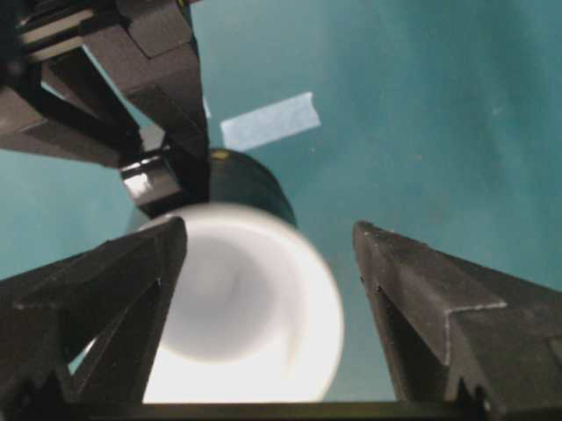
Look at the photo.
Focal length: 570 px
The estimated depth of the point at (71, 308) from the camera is 89 millimeters.
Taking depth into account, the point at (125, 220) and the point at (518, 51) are 222 millimeters apart.
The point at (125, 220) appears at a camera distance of 311 millimeters.
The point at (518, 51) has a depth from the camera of 284 millimeters.
